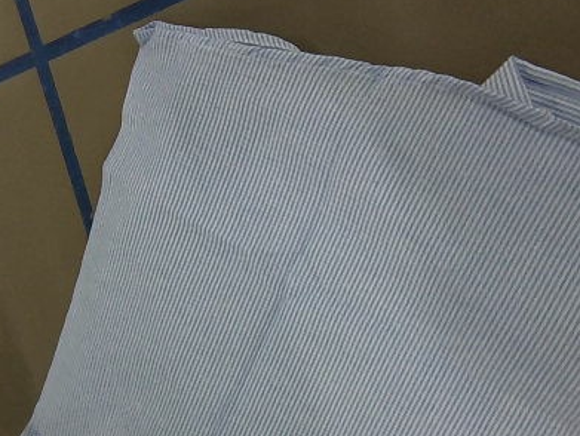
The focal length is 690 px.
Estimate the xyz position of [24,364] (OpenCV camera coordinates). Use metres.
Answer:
(-0.179, 0.098, 0.457)

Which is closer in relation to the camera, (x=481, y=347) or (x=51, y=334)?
(x=481, y=347)

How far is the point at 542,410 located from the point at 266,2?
0.24 metres

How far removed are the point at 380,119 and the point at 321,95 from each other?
3.3cm

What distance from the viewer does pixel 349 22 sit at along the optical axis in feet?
1.11

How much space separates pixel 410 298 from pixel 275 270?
7.4 cm

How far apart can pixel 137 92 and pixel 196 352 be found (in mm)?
152

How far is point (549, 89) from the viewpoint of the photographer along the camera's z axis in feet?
1.01

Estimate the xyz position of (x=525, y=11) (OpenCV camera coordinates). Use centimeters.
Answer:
(10.5, -9.3, 31.0)

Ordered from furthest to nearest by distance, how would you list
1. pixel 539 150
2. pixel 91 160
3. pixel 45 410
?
pixel 45 410 > pixel 91 160 > pixel 539 150

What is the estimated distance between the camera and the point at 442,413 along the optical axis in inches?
13.38

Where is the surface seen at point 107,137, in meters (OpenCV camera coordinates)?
(-0.108, -0.048, 0.403)

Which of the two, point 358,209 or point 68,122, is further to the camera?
point 68,122

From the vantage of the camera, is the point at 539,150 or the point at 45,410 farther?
the point at 45,410

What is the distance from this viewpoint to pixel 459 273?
1.075 feet

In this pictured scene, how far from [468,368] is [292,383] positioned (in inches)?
3.75

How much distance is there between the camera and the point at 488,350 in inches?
12.91

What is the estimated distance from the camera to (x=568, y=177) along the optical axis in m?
0.30

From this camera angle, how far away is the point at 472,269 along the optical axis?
0.33m

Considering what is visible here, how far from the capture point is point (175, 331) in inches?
15.74

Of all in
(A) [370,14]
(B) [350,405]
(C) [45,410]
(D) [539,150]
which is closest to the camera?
(D) [539,150]

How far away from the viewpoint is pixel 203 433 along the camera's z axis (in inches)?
15.84

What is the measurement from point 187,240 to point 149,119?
0.07 m
